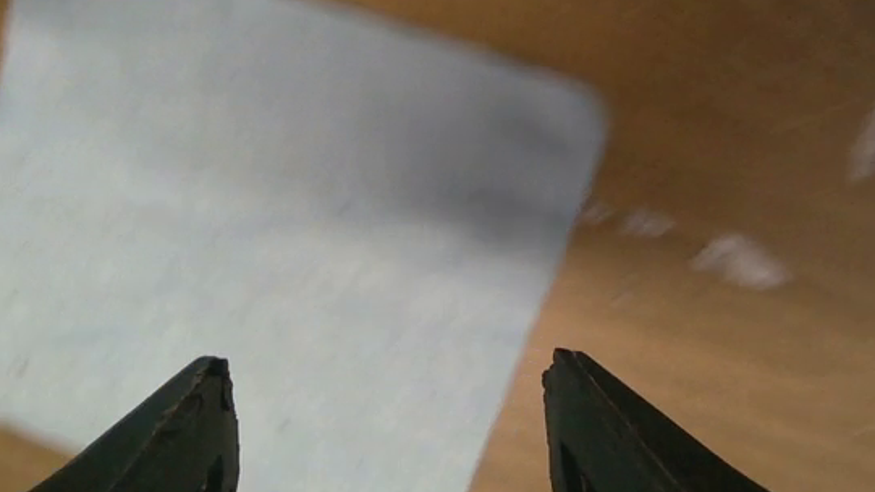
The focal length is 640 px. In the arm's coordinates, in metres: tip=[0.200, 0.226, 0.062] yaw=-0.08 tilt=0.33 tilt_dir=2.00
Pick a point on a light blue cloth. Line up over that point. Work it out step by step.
Light blue cloth: pixel (322, 195)
Spot straight below the gripper: (428, 273)
Offset right in the image ≈ -0.025 m
Offset up in the image ≈ 0.018 m
Image right, in the arm's axes = (cos(yaw), sin(yaw)) = (cos(-0.08), sin(-0.08)) = (0.997, -0.080)
Image up, in the arm's axes = (-sin(yaw), cos(yaw)) = (0.080, 0.997)
Move = offset right × image right + offset up × image up = -0.025 × (0.997, -0.080) + 0.018 × (0.080, 0.997) = (-0.023, 0.020) m
Target = tip + move = (0.200, 0.226) + (-0.023, 0.020) = (0.177, 0.246) m
Length of the move = √((-0.023)² + 0.020²) = 0.030 m
Lined up already (within 0.02 m)? 0.030 ≥ 0.02, so no
